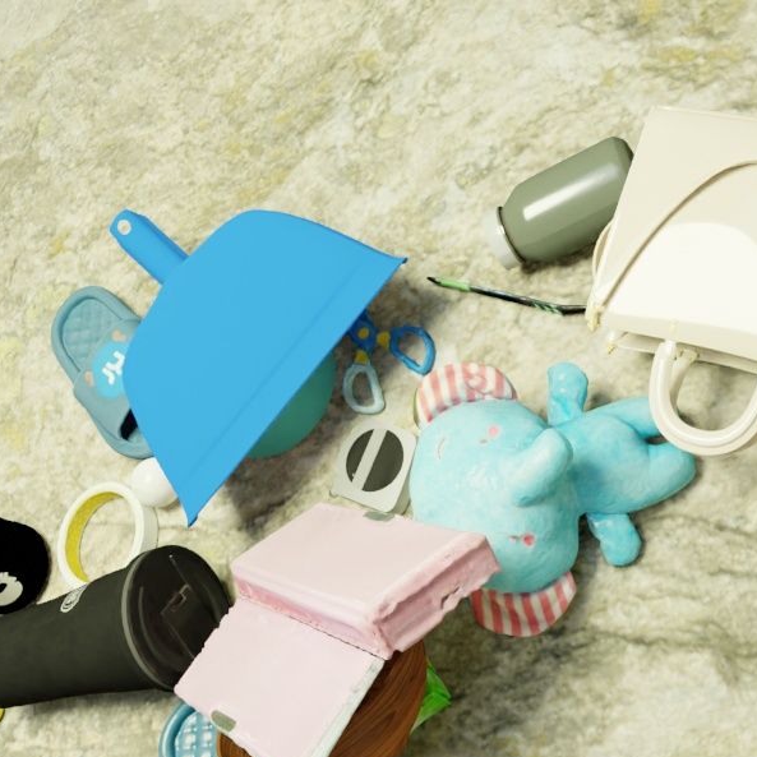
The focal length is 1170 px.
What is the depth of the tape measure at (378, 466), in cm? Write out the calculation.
Edges: (379, 419), (365, 507)
True size ≈ 6.4 cm
Apparent size = sqrt((379 - 365)^2 + (507 - 419)^2) = 89 px
Distance = focal length * true size / apparent size = 1170 * 6.4 / 89 = 84.1 cm
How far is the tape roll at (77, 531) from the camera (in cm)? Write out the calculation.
Edges: (56, 561), (154, 510)
True size ≈ 9.1 cm
Apparent size = sqrt((154 - 56)^2 + (561 - 510)^2) = 110 px
Distance = focal length * true size / apparent size = 1170 * 9.1 / 110 = 96.8 cm
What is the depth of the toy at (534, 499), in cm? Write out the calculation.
Edges: (476, 619), (690, 454)
True size ≈ 17.0 cm
Apparent size = sqrt((690 - 476)^2 + (619 - 454)^2) = 270 px
Distance = focal length * true size / apparent size = 1170 * 17.0 / 270 = 73.7 cm
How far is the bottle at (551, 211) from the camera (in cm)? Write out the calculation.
Edges: (487, 235), (632, 160)
True size ≈ 11.2 cm
Apparent size = sqrt((632 - 487)^2 + (235 - 160)^2) = 163 px
Distance = focal length * true size / apparent size = 1170 * 11.2 / 163 = 80.4 cm
